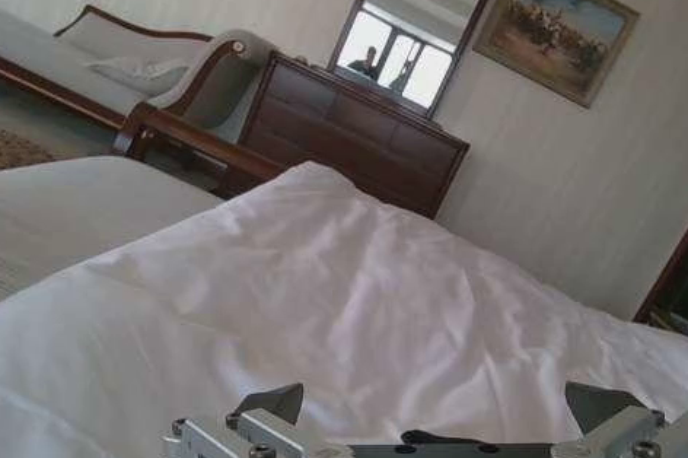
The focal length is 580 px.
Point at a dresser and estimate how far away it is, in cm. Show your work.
Pixel: (309, 115)
Edges: (254, 99), (456, 171)
Size in the image = sqrt((456 - 254)^2 + (171 - 99)^2) = 214 px
Physical size: about 112.4 cm
Depth = focal length * physical size / size in the image = 580 * 112.4 / 214 = 304.6 cm
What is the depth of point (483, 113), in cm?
347.3
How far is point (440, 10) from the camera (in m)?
3.303
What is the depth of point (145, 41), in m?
3.192
